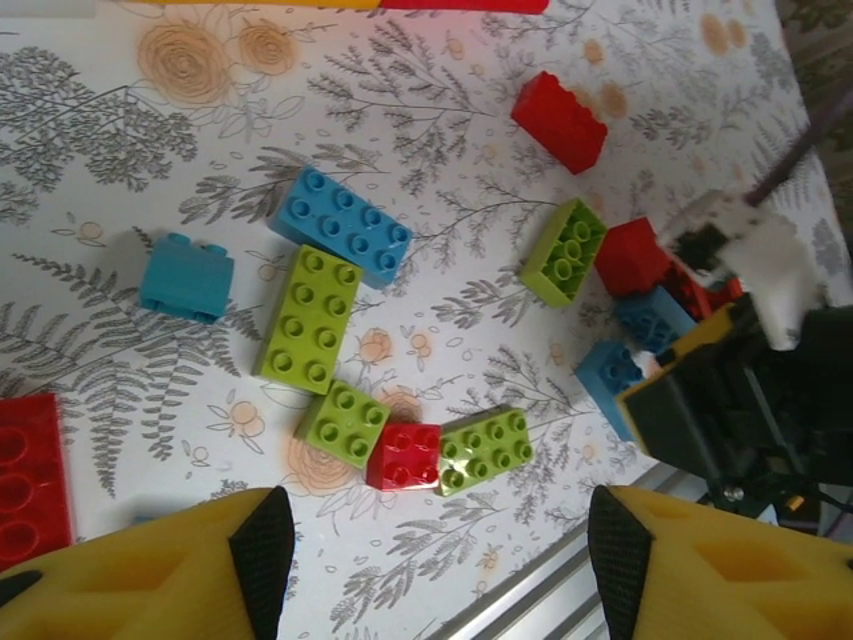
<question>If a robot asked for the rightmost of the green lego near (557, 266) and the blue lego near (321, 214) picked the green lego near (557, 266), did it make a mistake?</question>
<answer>no</answer>
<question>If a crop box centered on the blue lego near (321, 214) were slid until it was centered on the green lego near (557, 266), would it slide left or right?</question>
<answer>right</answer>
